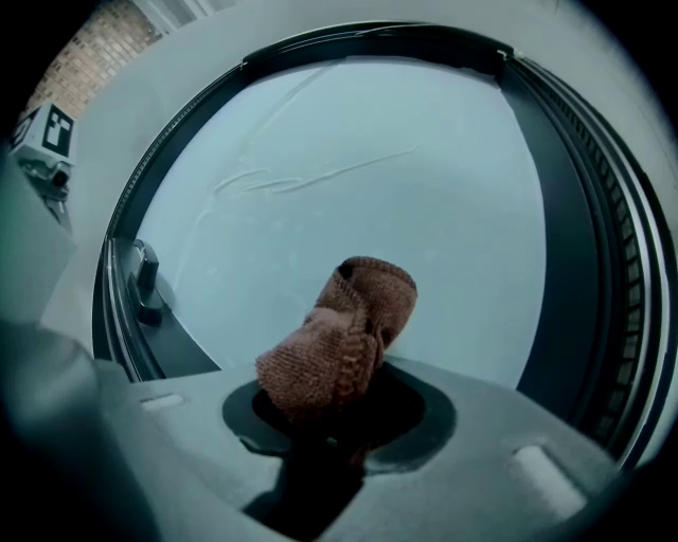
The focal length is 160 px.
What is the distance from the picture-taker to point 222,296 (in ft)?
0.461

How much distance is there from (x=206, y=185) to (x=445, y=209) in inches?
12.68

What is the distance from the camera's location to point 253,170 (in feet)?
0.557

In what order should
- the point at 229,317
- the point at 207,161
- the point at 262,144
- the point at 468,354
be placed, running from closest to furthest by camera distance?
1. the point at 468,354
2. the point at 229,317
3. the point at 262,144
4. the point at 207,161

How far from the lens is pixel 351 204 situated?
13.2cm

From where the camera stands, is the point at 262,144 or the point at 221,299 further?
the point at 262,144

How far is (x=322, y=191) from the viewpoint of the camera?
0.140 meters

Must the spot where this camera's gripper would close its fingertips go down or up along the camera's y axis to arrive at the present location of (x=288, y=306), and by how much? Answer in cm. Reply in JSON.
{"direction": "up", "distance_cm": 2.5}

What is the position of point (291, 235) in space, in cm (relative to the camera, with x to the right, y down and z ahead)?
(-4.4, -3.3, 13.7)

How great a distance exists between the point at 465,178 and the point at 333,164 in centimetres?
13.0

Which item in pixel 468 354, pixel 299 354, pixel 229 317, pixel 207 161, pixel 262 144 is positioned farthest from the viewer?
pixel 207 161

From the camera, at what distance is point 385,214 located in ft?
0.407

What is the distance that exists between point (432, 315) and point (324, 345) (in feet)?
0.269

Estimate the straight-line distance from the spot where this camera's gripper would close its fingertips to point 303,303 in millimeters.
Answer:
40

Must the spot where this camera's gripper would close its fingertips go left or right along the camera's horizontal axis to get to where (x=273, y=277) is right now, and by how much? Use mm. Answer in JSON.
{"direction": "left", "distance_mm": 51}

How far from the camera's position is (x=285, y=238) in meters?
0.138

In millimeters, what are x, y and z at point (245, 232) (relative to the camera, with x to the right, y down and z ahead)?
(-100, -41, 150)

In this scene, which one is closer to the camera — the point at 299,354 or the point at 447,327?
the point at 299,354

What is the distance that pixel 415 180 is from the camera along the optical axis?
125mm

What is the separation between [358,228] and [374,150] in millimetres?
93

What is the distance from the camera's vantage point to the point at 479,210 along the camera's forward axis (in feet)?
0.353

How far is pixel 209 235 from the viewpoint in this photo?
0.534 ft

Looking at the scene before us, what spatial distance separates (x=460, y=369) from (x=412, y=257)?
9.2cm

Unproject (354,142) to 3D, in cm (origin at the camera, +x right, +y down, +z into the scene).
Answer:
(1.5, -14.3, 14.7)

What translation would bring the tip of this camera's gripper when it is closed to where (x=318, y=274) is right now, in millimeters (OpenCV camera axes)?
(-11, -51, 19)

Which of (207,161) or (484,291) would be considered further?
(207,161)

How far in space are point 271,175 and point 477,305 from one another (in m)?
0.235
